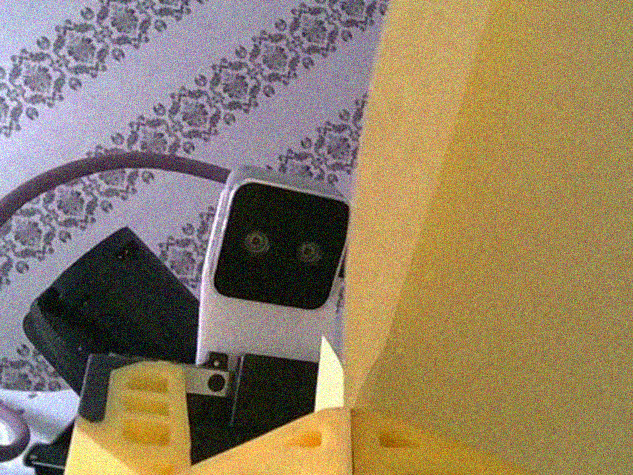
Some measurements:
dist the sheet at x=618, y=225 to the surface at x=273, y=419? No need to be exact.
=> Approximately 12 centimeters.
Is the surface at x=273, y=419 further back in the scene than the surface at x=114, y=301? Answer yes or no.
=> no
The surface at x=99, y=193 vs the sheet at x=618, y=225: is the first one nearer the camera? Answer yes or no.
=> no
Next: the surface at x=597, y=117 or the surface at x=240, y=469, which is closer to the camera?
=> Closer: the surface at x=240, y=469
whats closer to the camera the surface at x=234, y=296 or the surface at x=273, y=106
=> The surface at x=234, y=296, it seems.
